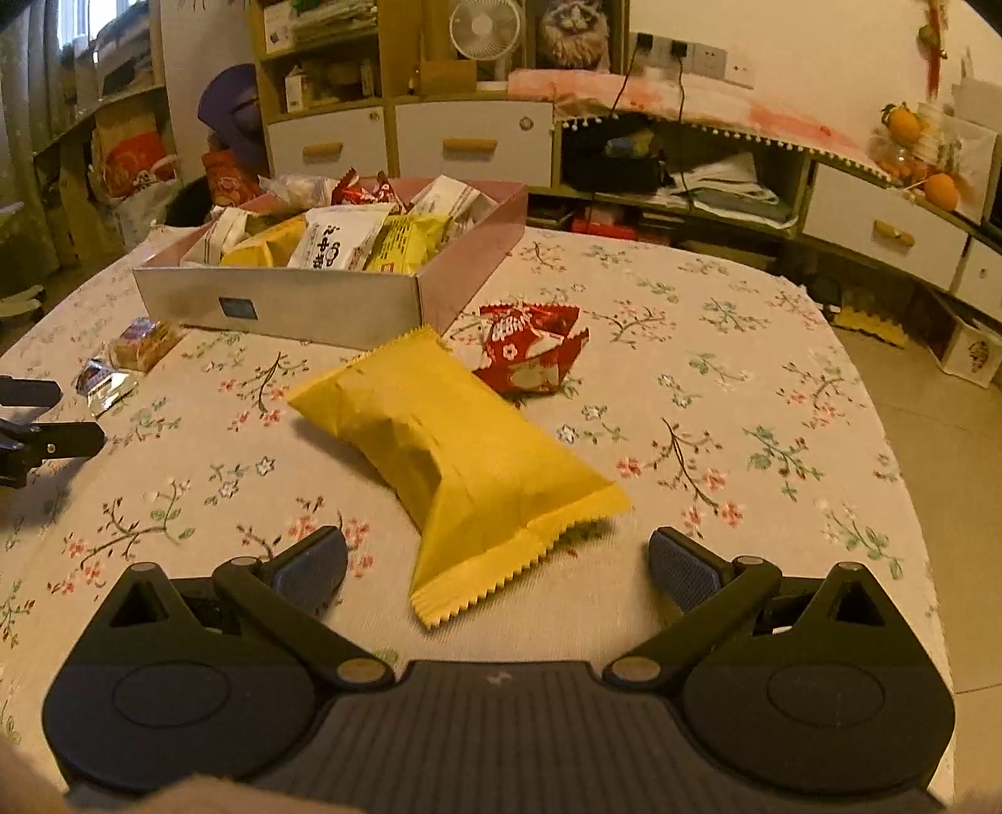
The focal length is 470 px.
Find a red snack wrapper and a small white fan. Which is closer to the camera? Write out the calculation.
Red snack wrapper: at (530, 349), depth ≈ 19.0 cm
Small white fan: at (485, 29), depth ≈ 78.2 cm
Comparison: 19.0 < 78.2
Closer to the camera: red snack wrapper
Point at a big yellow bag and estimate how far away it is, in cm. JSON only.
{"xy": [488, 490], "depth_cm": 12.3}
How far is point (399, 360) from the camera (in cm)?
15.9
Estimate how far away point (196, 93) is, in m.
1.132
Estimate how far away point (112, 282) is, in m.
0.380
